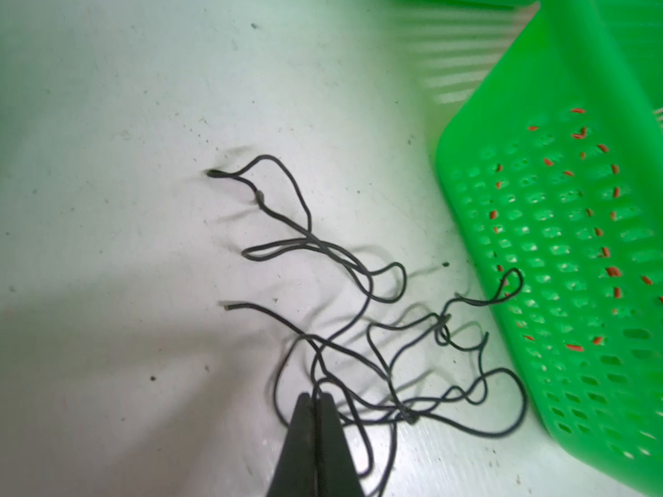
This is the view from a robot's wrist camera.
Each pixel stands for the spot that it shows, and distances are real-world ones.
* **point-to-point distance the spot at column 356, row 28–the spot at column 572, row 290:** 17.8 cm.
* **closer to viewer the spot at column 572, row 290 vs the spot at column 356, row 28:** The spot at column 572, row 290.
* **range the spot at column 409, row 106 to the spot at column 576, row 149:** 10.4 cm.
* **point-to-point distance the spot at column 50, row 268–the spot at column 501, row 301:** 19.8 cm.
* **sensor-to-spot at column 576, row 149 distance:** 11.2 cm.
